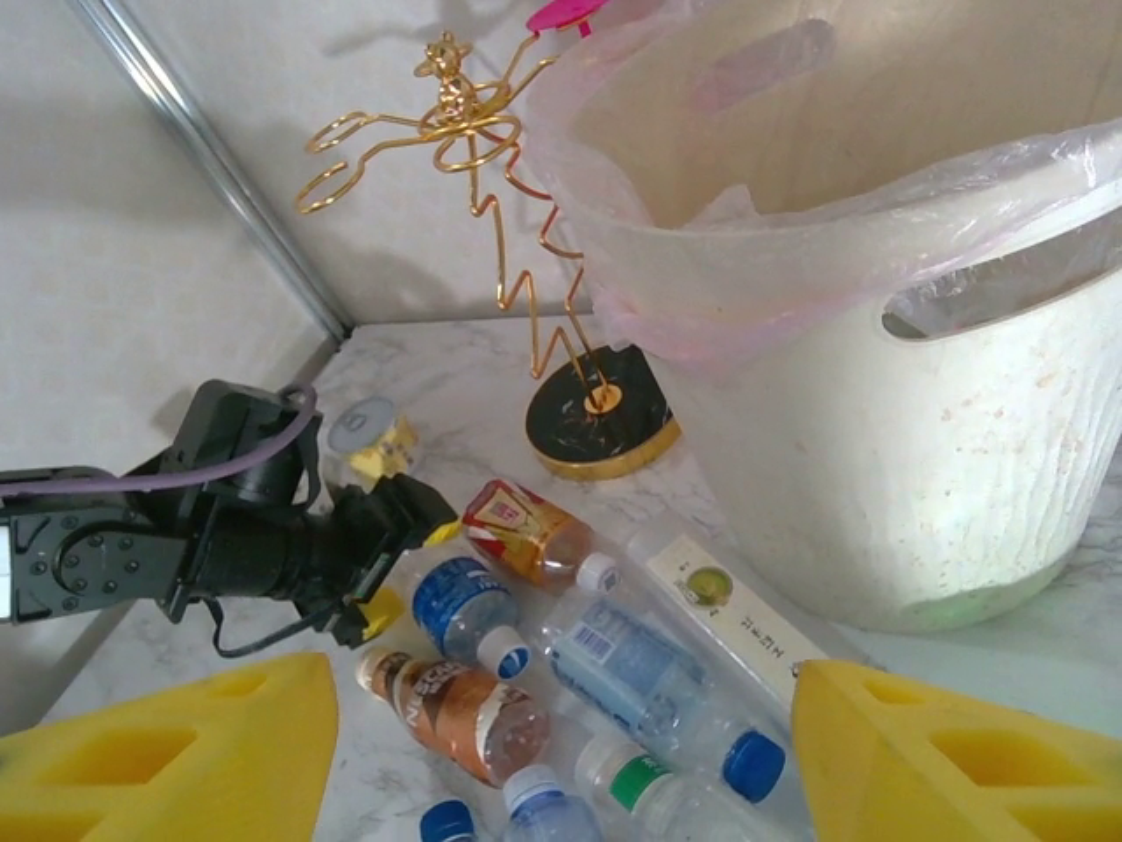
- In the real world, how wide is the bottle at pixel <468, 718>? Tell me briefly.
- Around 5.3 cm, I'd say.
